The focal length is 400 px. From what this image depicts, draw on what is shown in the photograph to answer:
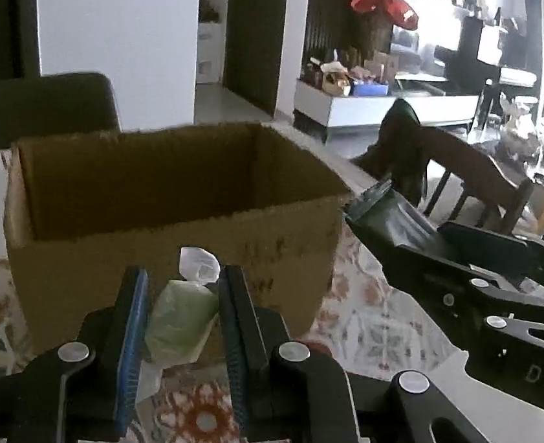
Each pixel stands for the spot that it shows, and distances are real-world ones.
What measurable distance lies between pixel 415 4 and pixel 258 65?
4.714 ft

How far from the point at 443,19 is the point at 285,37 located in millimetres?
1579

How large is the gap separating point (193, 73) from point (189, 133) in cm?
123.0

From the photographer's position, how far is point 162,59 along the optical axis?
1.341m

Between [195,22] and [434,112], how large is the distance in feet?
7.725

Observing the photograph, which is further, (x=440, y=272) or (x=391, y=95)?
(x=391, y=95)

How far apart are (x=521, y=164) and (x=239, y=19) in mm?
2525

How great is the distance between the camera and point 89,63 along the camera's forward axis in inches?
47.14

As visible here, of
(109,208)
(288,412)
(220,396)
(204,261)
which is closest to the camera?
(288,412)

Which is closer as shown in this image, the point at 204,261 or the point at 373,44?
the point at 204,261

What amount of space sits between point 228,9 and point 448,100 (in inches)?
83.55

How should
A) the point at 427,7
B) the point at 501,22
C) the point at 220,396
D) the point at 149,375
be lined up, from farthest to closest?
the point at 501,22 > the point at 427,7 > the point at 220,396 > the point at 149,375

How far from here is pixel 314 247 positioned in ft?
0.920

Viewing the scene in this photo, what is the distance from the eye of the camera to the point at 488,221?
2.103 ft

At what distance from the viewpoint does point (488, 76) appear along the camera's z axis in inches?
127.37

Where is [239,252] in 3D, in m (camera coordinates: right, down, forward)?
(-0.020, 0.019, 0.246)

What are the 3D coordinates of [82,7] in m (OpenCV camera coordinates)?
(-0.606, -0.712, 1.072)

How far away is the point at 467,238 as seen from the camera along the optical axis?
19.0cm

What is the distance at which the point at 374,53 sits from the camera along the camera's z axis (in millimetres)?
2647

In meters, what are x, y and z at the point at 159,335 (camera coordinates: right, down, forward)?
(-0.034, 0.036, 0.117)

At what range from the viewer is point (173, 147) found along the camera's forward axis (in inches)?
13.31

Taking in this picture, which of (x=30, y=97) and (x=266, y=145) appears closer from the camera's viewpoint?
(x=266, y=145)

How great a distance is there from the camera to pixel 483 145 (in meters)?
2.038
